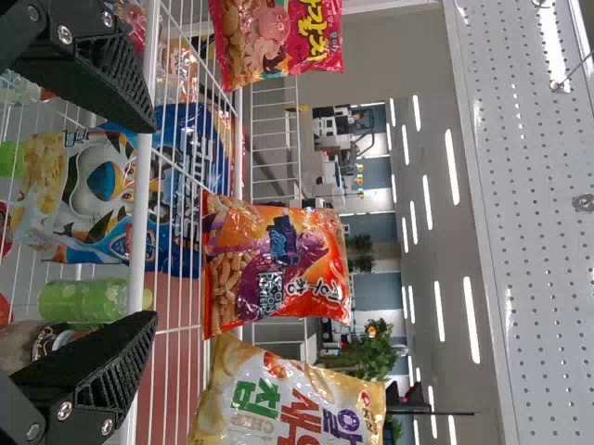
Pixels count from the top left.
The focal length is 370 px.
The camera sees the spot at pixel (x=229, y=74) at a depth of 534 mm.
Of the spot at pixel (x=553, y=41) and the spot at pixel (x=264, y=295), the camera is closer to the spot at pixel (x=264, y=295).
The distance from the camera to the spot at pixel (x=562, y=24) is 542 mm.
